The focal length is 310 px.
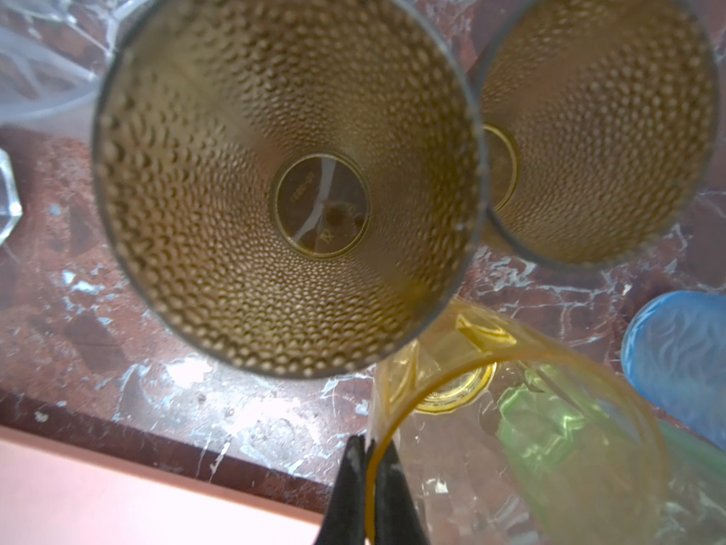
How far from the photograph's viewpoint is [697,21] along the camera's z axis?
8.1 cm

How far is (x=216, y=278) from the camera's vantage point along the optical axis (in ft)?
0.266

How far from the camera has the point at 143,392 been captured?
0.539 feet

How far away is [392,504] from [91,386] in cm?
17.7

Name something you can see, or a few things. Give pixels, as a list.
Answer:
- amber glass (289,188)

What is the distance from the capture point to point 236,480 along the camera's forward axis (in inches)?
6.95

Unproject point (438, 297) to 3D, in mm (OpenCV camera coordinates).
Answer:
(17, 5, 70)

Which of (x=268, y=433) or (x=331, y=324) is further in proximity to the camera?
(x=268, y=433)

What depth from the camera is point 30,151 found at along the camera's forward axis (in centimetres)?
14.3

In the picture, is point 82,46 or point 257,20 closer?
point 257,20

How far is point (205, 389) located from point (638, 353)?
24.3 centimetres

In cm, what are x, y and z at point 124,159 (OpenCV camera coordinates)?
(-4.7, -2.1, 6.1)

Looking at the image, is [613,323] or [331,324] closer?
[331,324]

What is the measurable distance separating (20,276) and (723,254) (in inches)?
15.10

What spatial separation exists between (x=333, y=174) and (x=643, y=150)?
0.120 m

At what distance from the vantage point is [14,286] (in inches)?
5.95

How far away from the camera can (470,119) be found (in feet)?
0.209

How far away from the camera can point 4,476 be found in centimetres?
16.1
